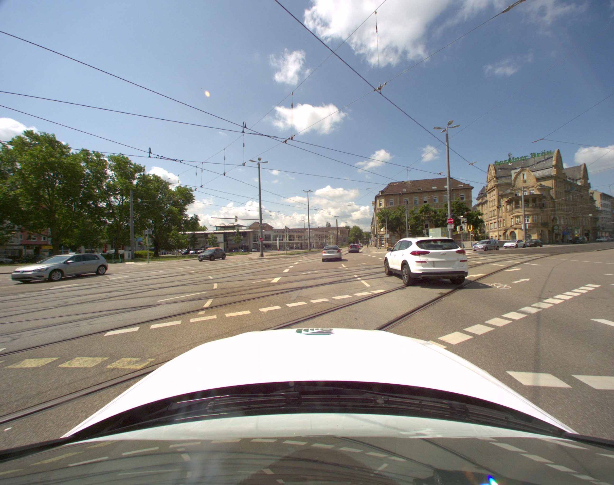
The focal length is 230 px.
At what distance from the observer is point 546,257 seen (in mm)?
17168

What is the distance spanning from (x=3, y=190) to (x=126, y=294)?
47.2 metres

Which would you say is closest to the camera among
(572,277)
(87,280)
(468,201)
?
(572,277)

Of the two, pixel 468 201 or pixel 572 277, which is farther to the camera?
pixel 468 201

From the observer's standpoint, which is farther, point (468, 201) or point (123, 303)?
point (468, 201)

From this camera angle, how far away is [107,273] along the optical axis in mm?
15627

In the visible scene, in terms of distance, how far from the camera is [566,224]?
6821cm

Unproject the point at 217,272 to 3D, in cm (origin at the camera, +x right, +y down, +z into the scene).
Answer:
(-551, 185, 1352)

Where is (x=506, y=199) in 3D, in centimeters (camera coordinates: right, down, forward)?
(5520, -1165, 6508)

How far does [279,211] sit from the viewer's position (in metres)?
27.9

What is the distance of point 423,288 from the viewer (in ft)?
22.7

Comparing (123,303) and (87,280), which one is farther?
(87,280)

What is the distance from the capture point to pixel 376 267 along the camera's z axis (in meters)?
13.3

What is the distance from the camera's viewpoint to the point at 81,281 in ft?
38.9

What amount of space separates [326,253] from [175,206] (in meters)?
53.4

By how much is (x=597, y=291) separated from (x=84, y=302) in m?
14.5

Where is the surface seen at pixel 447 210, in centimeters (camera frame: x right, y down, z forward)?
(3260, -730, 5516)

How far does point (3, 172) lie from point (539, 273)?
62905mm

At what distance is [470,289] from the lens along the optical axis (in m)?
6.72

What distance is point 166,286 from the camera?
361 inches

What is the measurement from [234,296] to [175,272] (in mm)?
10834

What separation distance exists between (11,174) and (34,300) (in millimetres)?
48845

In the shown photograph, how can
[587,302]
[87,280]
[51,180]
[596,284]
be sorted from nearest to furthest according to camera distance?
[587,302] → [596,284] → [87,280] → [51,180]
